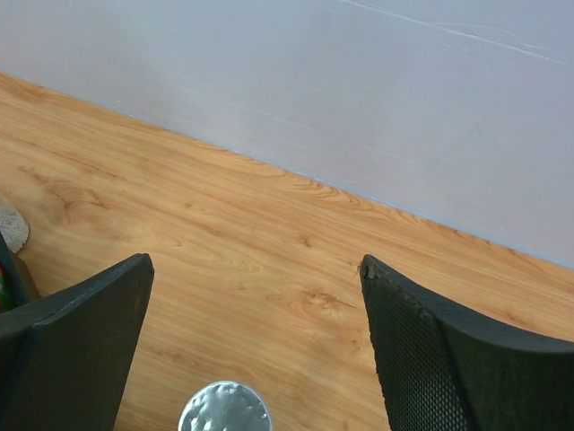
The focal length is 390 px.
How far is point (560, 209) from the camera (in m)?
0.40
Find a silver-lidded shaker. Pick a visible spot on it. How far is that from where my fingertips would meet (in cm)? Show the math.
Where the fingertips would meet: pixel (251, 263), depth: about 14.9 cm
Silver-lidded shaker: pixel (225, 411), depth: about 23.0 cm
Ahead = object depth - fingertip depth = 23.0 - 14.9 = 8.1 cm
Right of the fingertips: about -1.9 cm
Down from the fingertips: about 10.0 cm
Straight-line distance = sqrt(ahead^2 + right^2 + down^2) = sqrt(8.1^2 + (-1.9)^2 + 10.0^2) = 13.0 cm
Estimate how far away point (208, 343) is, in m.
0.39
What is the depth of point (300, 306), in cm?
42.0
